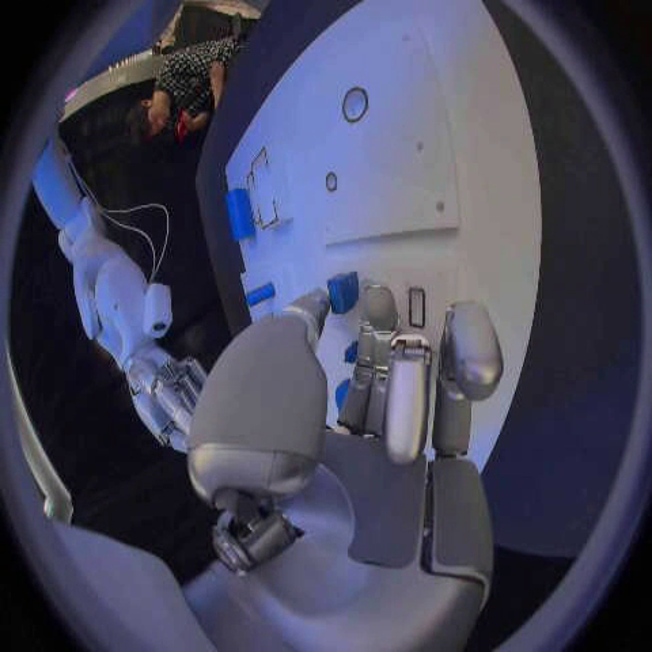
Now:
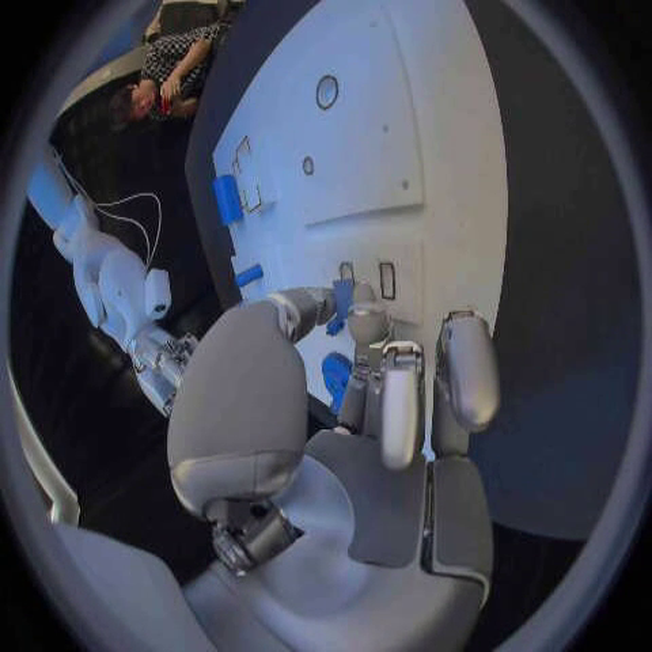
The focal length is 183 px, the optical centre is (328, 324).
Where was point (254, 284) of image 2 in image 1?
[265, 304]
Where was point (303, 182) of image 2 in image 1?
[325, 199]
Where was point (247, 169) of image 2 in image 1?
[263, 182]
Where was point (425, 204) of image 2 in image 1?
[460, 228]
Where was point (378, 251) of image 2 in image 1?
[407, 276]
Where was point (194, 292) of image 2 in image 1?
[200, 306]
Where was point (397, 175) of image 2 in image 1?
[430, 197]
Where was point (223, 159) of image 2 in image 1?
[237, 172]
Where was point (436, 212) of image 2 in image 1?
[470, 237]
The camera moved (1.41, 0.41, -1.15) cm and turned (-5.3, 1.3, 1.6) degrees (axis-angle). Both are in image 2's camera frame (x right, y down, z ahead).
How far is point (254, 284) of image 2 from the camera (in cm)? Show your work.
Match in image 1: (265, 304)
Lens distortion: small
Corrected for the turn = (265, 304) rotated by (5.3, -1.3, -1.6) degrees = (259, 288)
Parallax in x = 259 - 254 = 5 px, too small to triangulate
Depth ~ 29.1 cm
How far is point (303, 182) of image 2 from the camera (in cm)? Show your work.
Match in image 1: (325, 199)
Lens distortion: too large to triangulate
Depth ~ 14.6 cm
